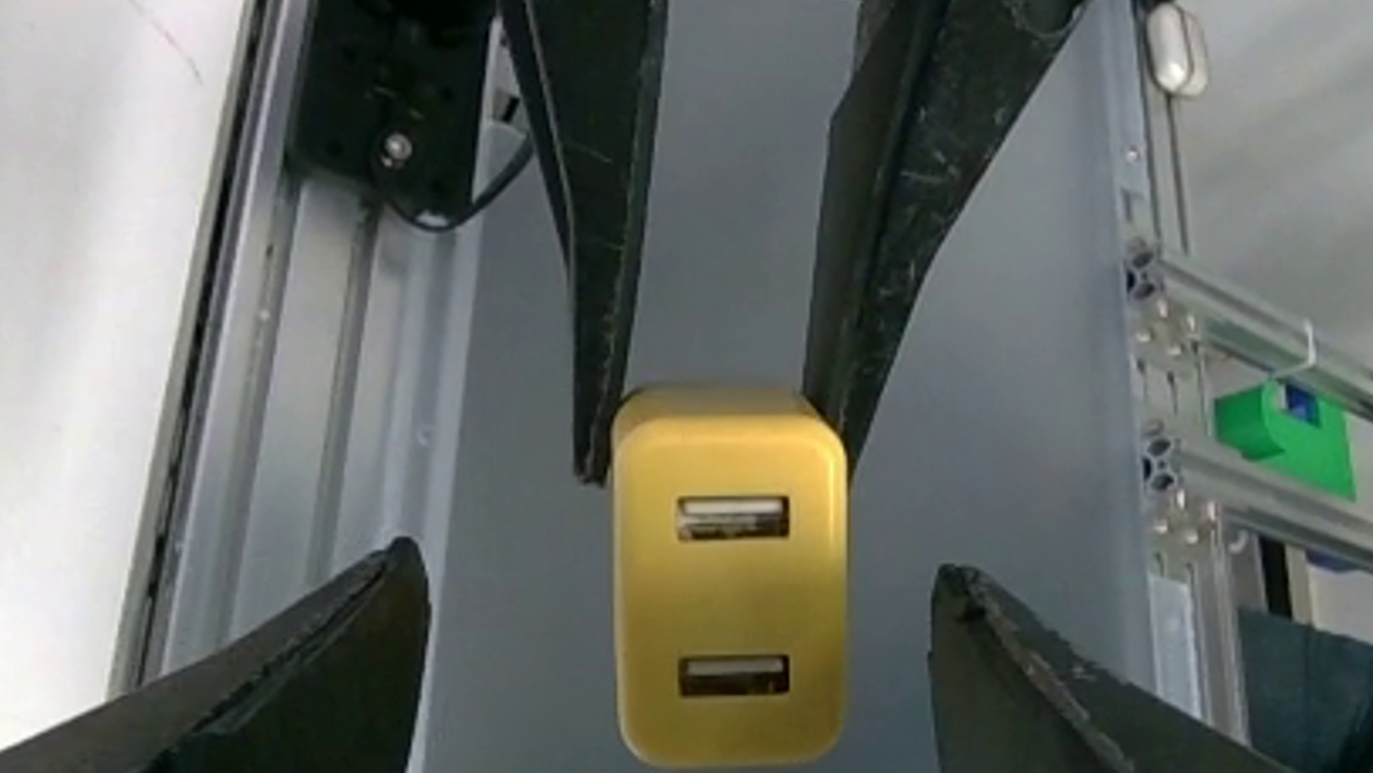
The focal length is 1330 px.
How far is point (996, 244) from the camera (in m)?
0.720
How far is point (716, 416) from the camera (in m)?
0.144
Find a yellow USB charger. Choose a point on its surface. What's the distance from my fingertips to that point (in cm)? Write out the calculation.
Where the fingertips would meet: at (678, 587), depth ≈ 14.9 cm
Yellow USB charger: at (730, 474), depth ≈ 14.3 cm
Forward = object depth - fingertip depth = 14.3 - 14.9 = -0.6 cm
Right of the fingertips ≈ 0.6 cm
Down from the fingertips ≈ -1.3 cm
Distance = √(forward² + right² + down²) = √((-0.6)² + 0.6² + (-1.3)²) = 1.6 cm
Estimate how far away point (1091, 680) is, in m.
0.108
